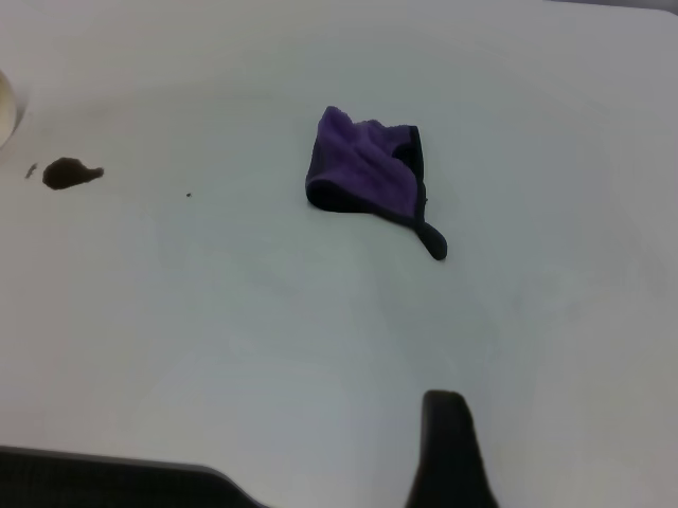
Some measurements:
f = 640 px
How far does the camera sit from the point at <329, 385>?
Approximately 0.504 meters.
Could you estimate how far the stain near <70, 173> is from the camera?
Approximately 0.635 meters.
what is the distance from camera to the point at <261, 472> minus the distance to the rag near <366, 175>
Approximately -0.157 meters.
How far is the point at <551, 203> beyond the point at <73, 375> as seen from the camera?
Approximately 0.103 meters.
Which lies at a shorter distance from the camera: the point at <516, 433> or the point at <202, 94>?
The point at <516, 433>.
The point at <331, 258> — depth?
Approximately 0.576 meters.
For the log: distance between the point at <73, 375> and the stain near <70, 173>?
Approximately 0.222 meters.
